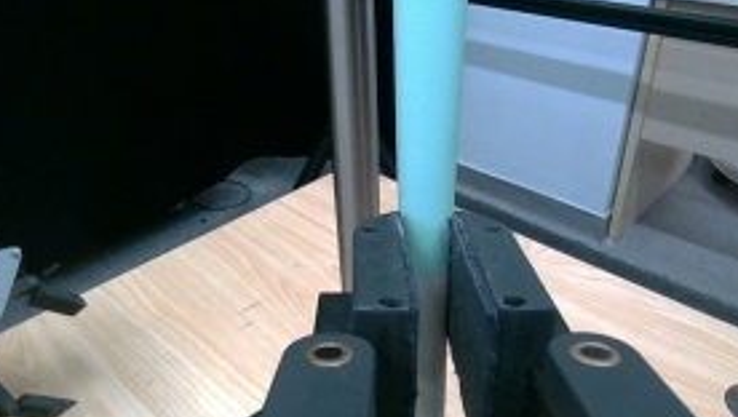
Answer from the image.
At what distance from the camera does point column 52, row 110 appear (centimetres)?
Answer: 150 centimeters
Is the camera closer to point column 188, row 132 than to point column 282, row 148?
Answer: Yes
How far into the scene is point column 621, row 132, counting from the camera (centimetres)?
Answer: 150 centimeters
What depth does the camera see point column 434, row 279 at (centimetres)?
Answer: 10 centimeters
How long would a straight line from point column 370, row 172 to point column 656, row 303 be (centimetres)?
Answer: 44 centimeters
